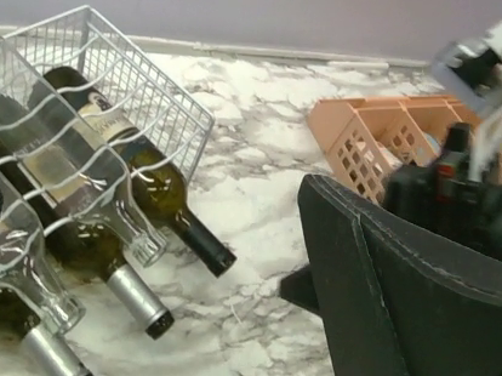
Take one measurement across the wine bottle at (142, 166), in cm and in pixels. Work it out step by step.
True span ≈ 28.6 cm
Edge pixels: (69, 67), (221, 273)
Span in the image = √((221 − 69)² + (273 − 67)²) = 256 px
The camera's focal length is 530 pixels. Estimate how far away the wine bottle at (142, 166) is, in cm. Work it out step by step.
Distance from the camera = focal length × true span / span in the image = 530 × 28.6 / 256 = 59.2 cm
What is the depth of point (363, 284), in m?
0.103
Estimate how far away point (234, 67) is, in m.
0.812
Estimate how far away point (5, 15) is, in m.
0.744
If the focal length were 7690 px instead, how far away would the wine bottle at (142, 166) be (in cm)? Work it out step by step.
Distance from the camera = focal length × true span / span in the image = 7690 × 28.6 / 256 = 859.1 cm
